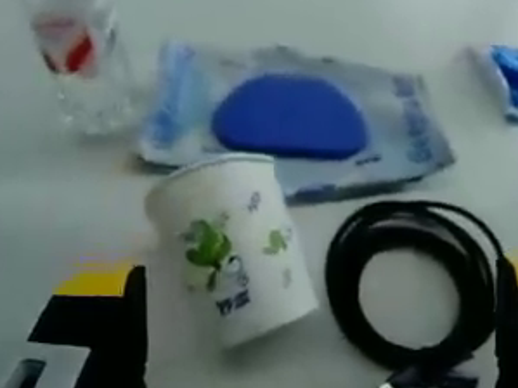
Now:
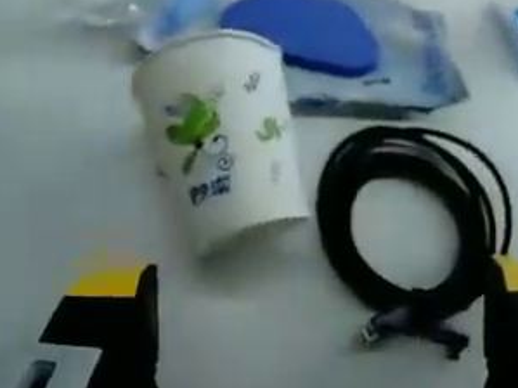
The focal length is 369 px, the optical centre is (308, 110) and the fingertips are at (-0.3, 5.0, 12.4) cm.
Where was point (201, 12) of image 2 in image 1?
[194, 115]
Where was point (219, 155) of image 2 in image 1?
[236, 273]
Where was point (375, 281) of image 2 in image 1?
[386, 346]
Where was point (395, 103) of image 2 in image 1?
[388, 178]
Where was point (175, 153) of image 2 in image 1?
[198, 272]
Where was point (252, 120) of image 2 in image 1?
[259, 237]
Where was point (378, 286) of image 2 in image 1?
[389, 350]
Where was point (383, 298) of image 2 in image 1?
[395, 359]
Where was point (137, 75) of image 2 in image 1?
[149, 200]
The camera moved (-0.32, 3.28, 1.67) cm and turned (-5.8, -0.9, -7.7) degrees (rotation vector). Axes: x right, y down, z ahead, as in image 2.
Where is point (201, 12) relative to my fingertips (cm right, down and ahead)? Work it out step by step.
In image 1: (194, 115)
Lens distortion: too large to triangulate
Depth ~ 23.7 cm
Right of the camera ~ -7.3 cm
Down from the camera ~ -6.6 cm
Offset = (right, down, depth) - fingertips = (-7.3, -6.6, 23.7) - (-0.3, 5.0, 12.4) = (-7.0, -11.6, 11.3) cm
Would closing now pinch that exact spot? no
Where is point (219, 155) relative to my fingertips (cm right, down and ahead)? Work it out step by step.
In image 1: (236, 273)
Lens distortion: too large to triangulate
Depth ~ 13.1 cm
Right of the camera = (x - centre x) * depth / focal length = (219 - 308) * 13.1 / 369 = -3.2 cm
Down from the camera = (y - centre y) * depth / focal length = (155 - 110) * 13.1 / 369 = 1.6 cm
Offset = (right, down, depth) - fingertips = (-3.2, 1.6, 13.1) - (-0.3, 5.0, 12.4) = (-2.9, -3.4, 0.7) cm
Would closing now pinch that exact spot? no
